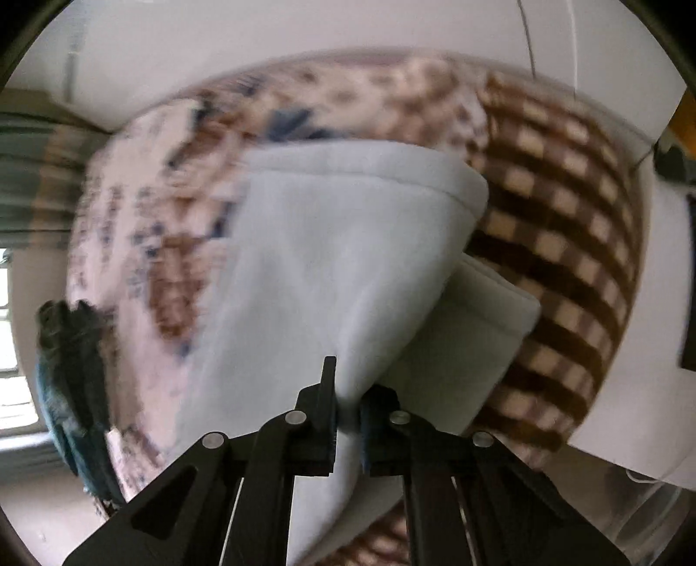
how far away is the point at (564, 322) from the camera in this shot
Roughly is fine.
Answer:
4 inches
how far the point at (455, 313) from the point at (474, 359)
Roughly is fine.
Answer:
1 inch
Which of these two is further from the camera: the point at (487, 365), the point at (353, 397)?
Answer:
the point at (487, 365)
Please compute the straight-line distance between the point at (414, 132) and the point at (564, 322). Roughly is fine.
Answer:
6 inches
closest to cam between the point at (544, 283) and the point at (414, 132)?
Answer:
the point at (544, 283)
I'd like to know the distance between the point at (487, 365) and the point at (353, 397). Roughly is fine.
Answer:
3 inches
Given 2 inches, is the point at (474, 359) nearer the camera than that?
Answer:
no
